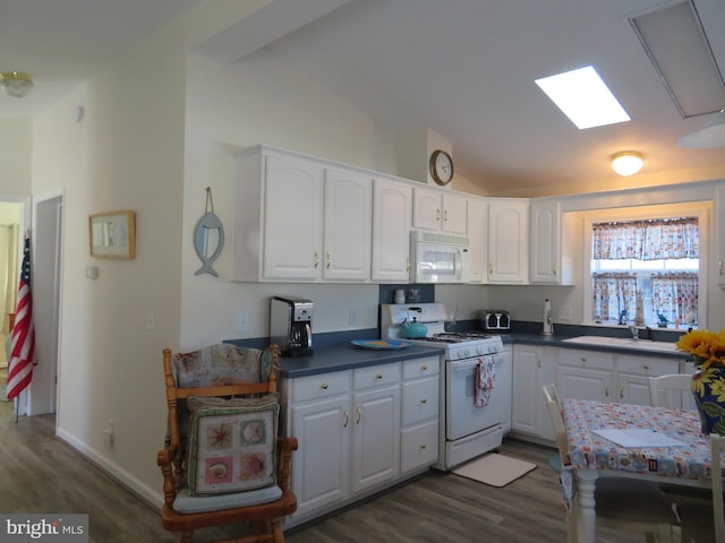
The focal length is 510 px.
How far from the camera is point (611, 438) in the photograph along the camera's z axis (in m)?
1.99

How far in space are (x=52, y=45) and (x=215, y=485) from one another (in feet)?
9.43

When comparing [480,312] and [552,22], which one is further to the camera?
[480,312]

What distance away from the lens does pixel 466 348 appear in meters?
3.80

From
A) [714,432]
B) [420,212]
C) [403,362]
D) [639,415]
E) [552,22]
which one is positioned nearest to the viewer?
[714,432]

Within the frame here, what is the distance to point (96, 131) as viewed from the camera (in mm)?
3768

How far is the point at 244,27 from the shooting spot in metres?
2.67

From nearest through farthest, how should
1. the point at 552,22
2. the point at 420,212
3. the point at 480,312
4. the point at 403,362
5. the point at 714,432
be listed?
the point at 714,432 < the point at 552,22 < the point at 403,362 < the point at 420,212 < the point at 480,312

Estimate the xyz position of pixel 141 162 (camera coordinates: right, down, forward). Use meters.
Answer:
(-1.43, -0.71, 3.29)

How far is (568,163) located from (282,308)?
111 inches

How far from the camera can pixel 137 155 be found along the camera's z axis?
332 centimetres

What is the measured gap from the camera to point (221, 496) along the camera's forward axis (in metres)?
2.22

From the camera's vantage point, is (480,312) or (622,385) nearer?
(622,385)

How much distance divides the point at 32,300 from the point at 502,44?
4.59 metres

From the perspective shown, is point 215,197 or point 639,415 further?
point 215,197

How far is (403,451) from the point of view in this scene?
3357 mm

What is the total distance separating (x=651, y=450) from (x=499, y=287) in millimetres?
3430

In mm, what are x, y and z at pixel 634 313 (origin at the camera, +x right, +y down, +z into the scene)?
(2362, 368, 4402)

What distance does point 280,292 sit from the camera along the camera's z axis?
3.39m

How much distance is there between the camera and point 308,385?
277 cm

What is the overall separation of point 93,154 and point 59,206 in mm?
1241

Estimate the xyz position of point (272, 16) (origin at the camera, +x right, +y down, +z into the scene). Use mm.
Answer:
(-454, -1288, 2561)

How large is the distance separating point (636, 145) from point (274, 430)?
3.42 m
